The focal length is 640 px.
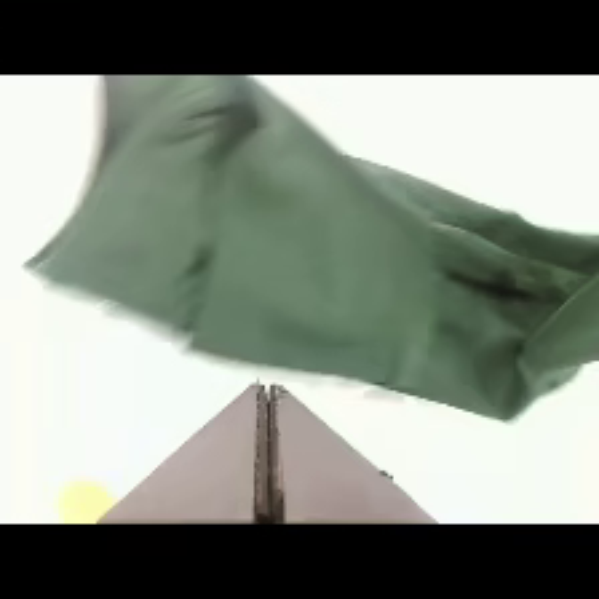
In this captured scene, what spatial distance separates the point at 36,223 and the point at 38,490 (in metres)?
0.15

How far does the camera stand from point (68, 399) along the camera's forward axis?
372 mm

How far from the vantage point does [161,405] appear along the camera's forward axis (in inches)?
15.51

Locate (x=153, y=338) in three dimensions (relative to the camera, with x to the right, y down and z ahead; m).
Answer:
(-0.076, 0.017, 0.391)

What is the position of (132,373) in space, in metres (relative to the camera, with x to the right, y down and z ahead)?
(-0.088, 0.038, 0.387)

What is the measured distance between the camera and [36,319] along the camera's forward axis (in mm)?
365

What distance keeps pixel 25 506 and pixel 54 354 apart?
0.09 meters

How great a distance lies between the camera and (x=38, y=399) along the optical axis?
365 mm

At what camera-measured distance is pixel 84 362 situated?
0.38 meters

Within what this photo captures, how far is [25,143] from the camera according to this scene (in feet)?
1.19

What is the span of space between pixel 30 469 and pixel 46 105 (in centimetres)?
20.7

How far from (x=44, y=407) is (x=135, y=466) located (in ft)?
0.21

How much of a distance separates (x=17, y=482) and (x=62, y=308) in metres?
0.10

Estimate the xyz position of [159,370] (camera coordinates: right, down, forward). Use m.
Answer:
(-0.073, 0.037, 0.393)

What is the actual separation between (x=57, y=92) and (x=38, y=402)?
178mm

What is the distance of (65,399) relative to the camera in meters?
0.37

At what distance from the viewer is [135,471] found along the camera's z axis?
0.39 m

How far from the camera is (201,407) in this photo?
40.3 cm
